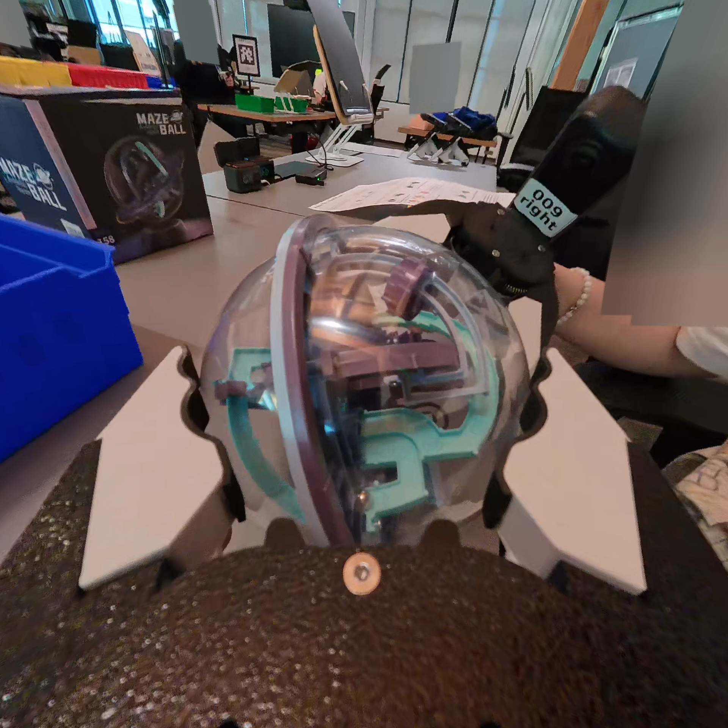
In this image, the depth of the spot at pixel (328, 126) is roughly 3.612 metres.
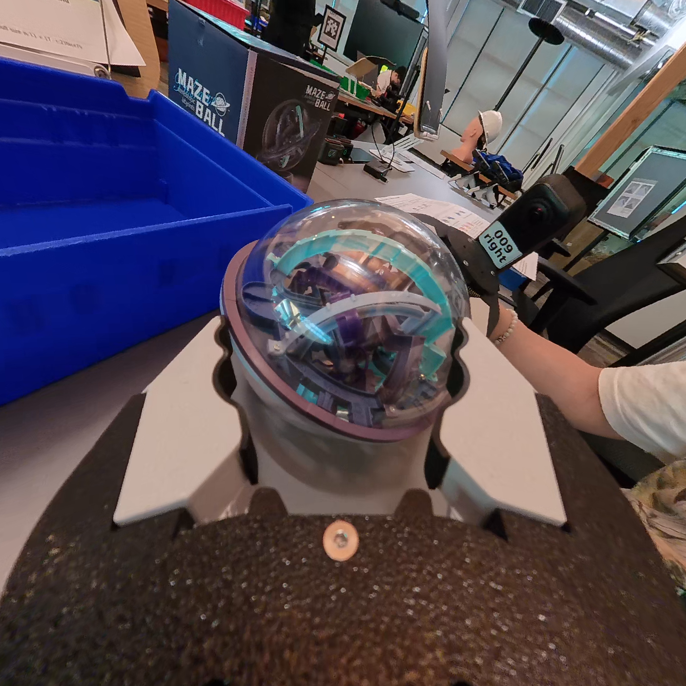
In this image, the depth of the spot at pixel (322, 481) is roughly 0.201 metres.
